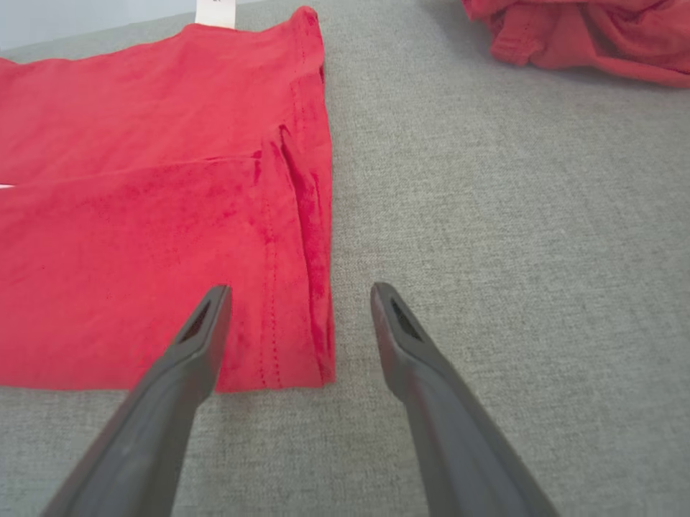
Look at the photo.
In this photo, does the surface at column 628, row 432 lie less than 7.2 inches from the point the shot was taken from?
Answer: yes
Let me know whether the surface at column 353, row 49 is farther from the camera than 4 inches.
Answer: yes
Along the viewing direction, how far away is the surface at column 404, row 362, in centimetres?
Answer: 8.3 centimetres
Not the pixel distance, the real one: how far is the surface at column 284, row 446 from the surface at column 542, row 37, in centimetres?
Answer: 23.7 centimetres
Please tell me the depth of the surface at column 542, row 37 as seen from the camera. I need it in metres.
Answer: 0.203 metres
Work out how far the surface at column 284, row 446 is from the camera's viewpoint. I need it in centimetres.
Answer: 10.5 centimetres
